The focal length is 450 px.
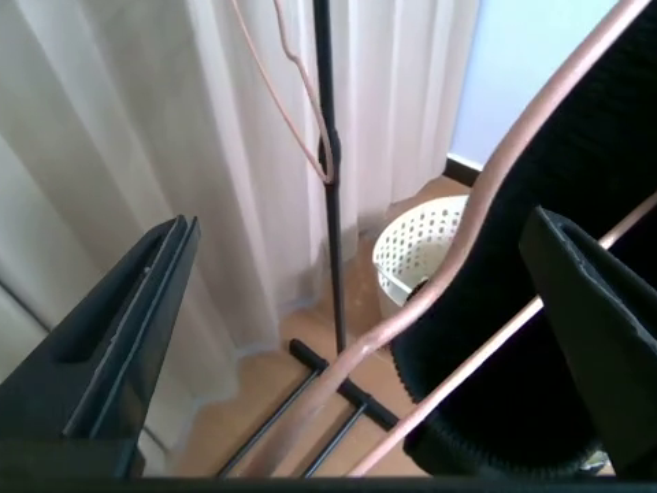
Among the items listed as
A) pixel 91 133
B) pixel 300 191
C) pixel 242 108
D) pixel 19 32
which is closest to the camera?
pixel 19 32

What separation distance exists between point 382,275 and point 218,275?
1.349 feet

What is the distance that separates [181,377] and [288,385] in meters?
0.312

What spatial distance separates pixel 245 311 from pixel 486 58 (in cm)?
112.9

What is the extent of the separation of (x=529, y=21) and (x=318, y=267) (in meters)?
0.976

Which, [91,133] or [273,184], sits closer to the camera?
[91,133]

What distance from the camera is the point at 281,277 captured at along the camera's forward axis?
1.339 m

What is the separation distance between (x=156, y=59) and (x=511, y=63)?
1.179 metres

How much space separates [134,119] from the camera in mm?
735

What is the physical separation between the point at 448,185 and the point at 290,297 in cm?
84.4

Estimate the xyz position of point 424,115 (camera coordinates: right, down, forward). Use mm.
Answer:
(322, -435, 1480)

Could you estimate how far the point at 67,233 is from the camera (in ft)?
2.465

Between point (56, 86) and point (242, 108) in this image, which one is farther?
point (242, 108)

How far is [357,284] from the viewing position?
1540mm

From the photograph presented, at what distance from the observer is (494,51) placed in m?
1.442

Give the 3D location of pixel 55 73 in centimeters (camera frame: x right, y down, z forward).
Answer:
(-35.1, -22.3, 56.6)

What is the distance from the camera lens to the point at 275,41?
2.773 feet

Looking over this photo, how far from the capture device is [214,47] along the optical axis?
75.1 cm

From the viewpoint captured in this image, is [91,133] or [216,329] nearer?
[91,133]

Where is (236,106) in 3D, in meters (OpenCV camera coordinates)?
(-0.185, -0.282, 0.892)

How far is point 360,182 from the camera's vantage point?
1369mm

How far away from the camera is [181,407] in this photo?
3.873ft

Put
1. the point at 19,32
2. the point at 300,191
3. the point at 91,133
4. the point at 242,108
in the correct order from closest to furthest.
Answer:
the point at 19,32, the point at 91,133, the point at 242,108, the point at 300,191
